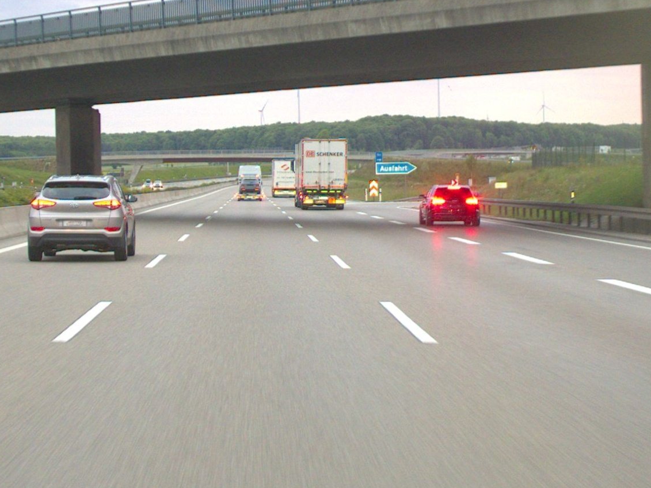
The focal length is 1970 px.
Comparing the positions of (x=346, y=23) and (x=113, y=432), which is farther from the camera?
(x=346, y=23)

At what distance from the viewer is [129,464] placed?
10.3m

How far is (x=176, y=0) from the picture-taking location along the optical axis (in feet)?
241

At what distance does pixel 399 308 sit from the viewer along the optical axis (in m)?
23.1

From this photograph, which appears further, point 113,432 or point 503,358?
point 503,358

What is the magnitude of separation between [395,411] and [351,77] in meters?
65.4

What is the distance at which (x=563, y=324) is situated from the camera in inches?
811

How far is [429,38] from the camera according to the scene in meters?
67.3

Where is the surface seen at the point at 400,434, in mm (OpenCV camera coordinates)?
(441, 1118, 11679)

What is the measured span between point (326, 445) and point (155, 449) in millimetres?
976

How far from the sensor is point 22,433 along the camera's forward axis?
11.6 m

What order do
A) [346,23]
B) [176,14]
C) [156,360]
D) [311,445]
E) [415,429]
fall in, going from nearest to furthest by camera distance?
[311,445] → [415,429] → [156,360] → [346,23] → [176,14]

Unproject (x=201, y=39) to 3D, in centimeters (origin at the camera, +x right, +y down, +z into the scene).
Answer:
(-450, -741, 7165)

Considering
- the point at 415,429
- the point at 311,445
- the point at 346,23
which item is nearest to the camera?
the point at 311,445

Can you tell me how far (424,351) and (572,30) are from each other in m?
46.4

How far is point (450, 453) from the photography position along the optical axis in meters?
10.8

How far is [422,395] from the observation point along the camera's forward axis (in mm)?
14066

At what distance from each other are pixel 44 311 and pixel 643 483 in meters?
12.8

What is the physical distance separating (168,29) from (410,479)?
2531 inches

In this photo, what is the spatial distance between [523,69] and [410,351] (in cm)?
5532

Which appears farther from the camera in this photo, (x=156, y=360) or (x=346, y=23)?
(x=346, y=23)

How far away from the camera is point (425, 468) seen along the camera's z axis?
34.3ft

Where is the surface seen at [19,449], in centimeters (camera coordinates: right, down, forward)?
(-169, 113, 1090)
